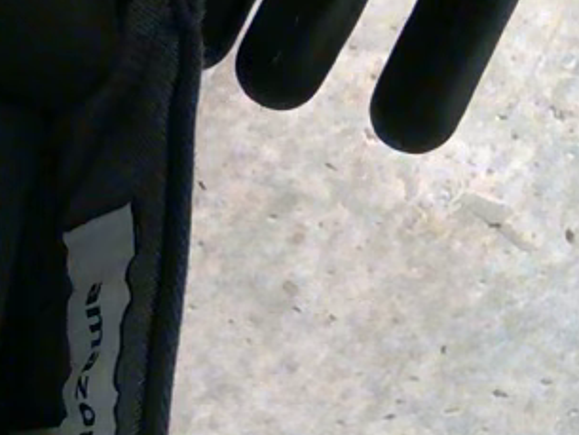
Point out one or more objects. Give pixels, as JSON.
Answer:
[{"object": "white label", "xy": [82, 399]}, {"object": "waistband", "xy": [137, 114]}]

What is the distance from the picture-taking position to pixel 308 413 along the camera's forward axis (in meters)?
0.706

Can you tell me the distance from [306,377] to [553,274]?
0.780ft

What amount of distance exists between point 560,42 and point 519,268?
0.716 feet

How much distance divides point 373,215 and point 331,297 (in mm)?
85

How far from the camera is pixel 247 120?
28.98 inches

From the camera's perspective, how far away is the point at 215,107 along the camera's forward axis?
739 mm

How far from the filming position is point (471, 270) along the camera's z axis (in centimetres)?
71.4

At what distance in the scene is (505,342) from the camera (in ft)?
2.317

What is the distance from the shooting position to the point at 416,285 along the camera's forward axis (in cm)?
71.4

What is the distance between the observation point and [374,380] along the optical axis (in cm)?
70.6

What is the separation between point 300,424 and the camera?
705mm

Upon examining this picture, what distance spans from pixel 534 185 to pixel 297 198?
21.6cm

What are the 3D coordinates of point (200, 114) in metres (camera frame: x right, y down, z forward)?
(-0.089, -0.103, 0.742)

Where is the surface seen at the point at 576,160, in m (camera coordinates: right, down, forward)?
(0.259, -0.054, 0.721)
